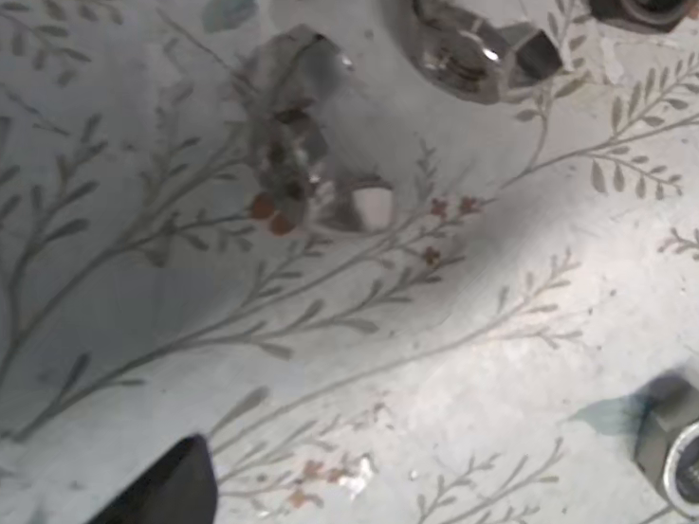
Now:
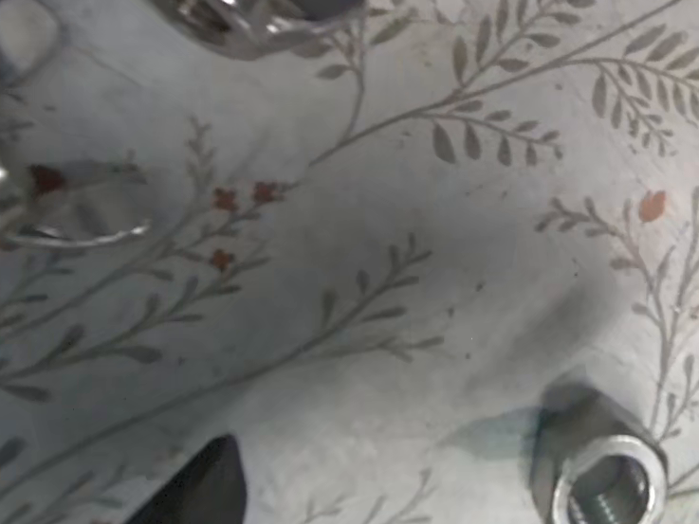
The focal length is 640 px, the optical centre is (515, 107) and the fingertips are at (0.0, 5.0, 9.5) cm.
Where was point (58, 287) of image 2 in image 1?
[310, 267]
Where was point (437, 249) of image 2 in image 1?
[585, 260]
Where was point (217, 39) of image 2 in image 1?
[467, 87]
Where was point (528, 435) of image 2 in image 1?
[636, 416]
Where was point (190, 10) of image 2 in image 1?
[445, 64]
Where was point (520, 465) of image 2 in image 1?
[627, 440]
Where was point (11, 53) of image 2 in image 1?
[318, 84]
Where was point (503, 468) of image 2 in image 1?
[615, 442]
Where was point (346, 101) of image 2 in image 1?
[533, 139]
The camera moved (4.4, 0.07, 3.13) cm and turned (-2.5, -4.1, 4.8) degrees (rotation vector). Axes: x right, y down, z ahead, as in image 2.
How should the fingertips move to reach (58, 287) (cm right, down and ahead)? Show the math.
Same point in image 1: (310, 267)
Lens distortion: small
With the camera's turn undone = (310, 267) rotated by (2.5, 4.1, -4.8) degrees = (374, 249)
Shift in x = 374 - 58 = 316 px
Pixels from centre = 374 - 515 = -141 px
Depth = (focal length · move right - pixels from centre · move ahead) / shift = (640 · 4.4 - (-141) · 3.13) / 316 = (2816 - (-441.33)) / 316 = 3257.33 / 316 = 10.3 cm
Right of the camera ≈ -7.4 cm
Down from the camera ≈ 2.7 cm
From the fingertips = (right, down, depth) - fingertips = (-7.4, 2.7, 10.3) - (0.0, 5.0, 9.5) = (-7.4, -2.3, 0.8) cm
Between the fingers? no
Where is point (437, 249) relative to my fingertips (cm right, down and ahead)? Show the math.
Same point in image 1: (585, 260)
Lens distortion: small
With the camera's turn undone = (585, 260) rotated by (2.5, 4.1, -4.8) degrees = (642, 224)
Shift in x = 642 - 437 = 205 px
Pixels from centre = 642 - 515 = 127 px
Depth = (focal length · move right - pixels from centre · move ahead) / shift = (640 · 4.4 - 127 · 3.13) / 205 = (2816 - 397.51) / 205 = 2418.49 / 205 = 11.8 cm
Right of the camera = (x - centre x) · depth / focal length = (437 - 515) · 11.8 / 640 = -1.4 cm
Down from the camera = (y - centre y) · depth / focal length = (249 - 107) · 11.8 / 640 = 2.6 cm
From the fingertips = (right, down, depth) - fingertips = (-1.4, 2.6, 11.8) - (0.0, 5.0, 9.5) = (-1.4, -2.4, 2.3) cm
Between the fingers? no
